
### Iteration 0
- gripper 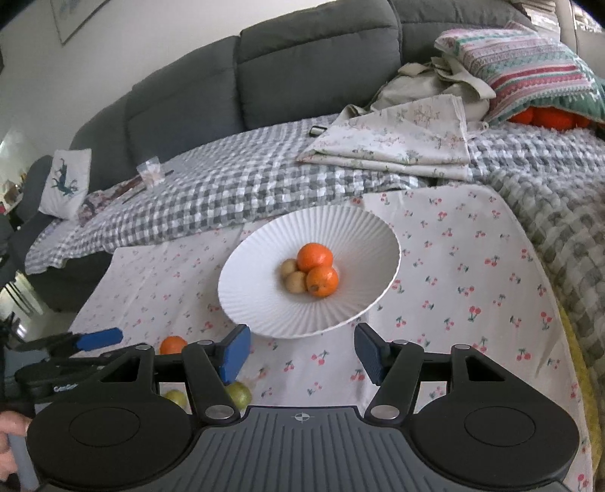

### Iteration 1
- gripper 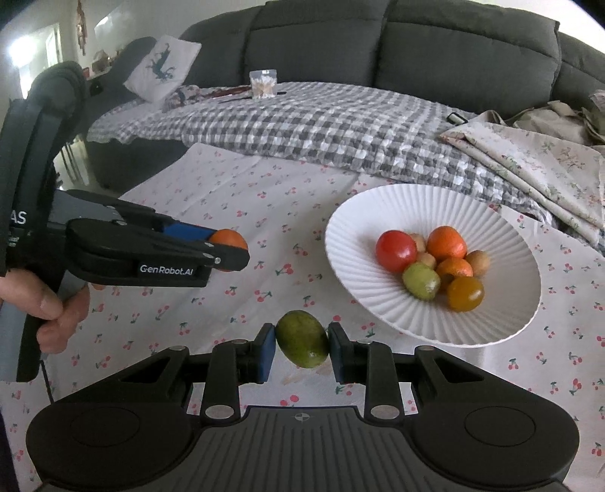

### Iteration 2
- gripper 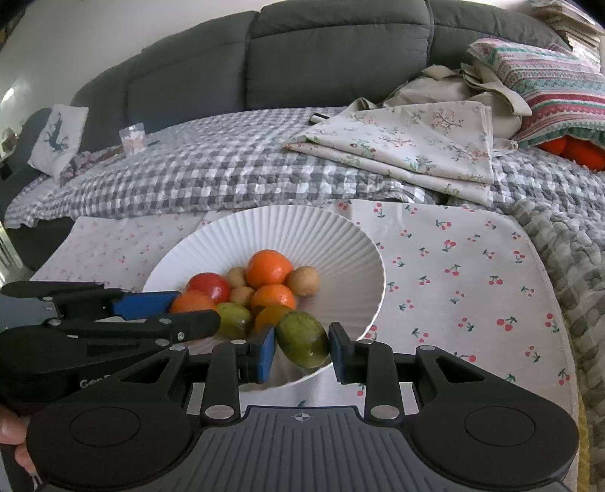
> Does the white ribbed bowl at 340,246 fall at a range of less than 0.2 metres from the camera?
no
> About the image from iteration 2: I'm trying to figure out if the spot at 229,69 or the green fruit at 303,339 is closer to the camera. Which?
the green fruit at 303,339
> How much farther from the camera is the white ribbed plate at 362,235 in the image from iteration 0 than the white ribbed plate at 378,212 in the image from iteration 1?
0.051 metres
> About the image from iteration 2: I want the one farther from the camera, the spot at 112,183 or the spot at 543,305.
the spot at 112,183
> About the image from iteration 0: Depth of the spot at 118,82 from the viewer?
approximately 1.046 metres
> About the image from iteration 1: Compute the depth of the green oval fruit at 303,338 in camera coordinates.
approximately 0.129 metres
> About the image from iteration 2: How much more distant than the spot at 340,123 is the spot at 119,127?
approximately 0.484 metres
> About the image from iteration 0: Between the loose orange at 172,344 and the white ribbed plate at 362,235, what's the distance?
approximately 0.266 metres
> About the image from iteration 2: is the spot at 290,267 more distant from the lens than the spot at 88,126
no
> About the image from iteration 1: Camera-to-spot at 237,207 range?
approximately 0.375 metres
